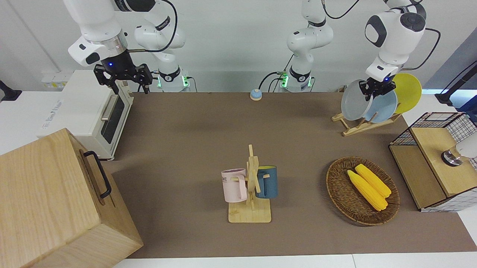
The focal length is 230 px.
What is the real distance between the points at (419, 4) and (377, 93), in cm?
31.1
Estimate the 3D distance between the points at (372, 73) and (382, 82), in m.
0.09
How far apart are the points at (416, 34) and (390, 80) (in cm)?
19.4
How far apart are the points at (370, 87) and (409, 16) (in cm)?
28.0
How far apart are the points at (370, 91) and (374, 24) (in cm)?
26.3
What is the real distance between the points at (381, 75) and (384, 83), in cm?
9.1
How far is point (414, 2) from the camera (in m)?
0.74
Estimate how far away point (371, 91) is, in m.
0.90
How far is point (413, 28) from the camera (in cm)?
64.9
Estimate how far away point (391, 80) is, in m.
0.82
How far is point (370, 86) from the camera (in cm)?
88.5
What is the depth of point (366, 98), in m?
0.95
